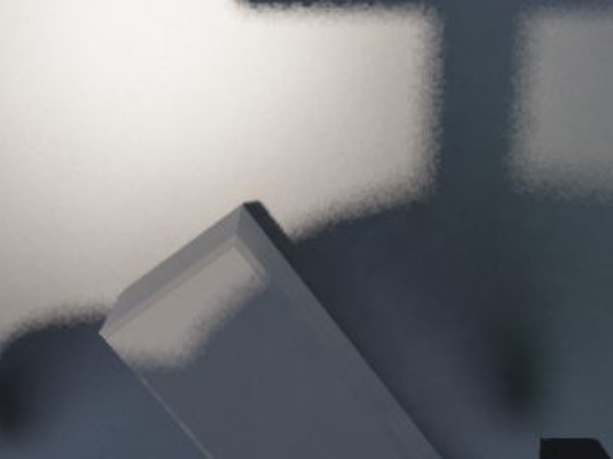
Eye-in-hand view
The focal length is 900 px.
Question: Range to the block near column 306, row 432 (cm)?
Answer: Looks like 13.2 centimeters.

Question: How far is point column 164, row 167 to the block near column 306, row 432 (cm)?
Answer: I get 4.6 centimeters.

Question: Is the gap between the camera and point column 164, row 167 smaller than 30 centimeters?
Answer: Yes.

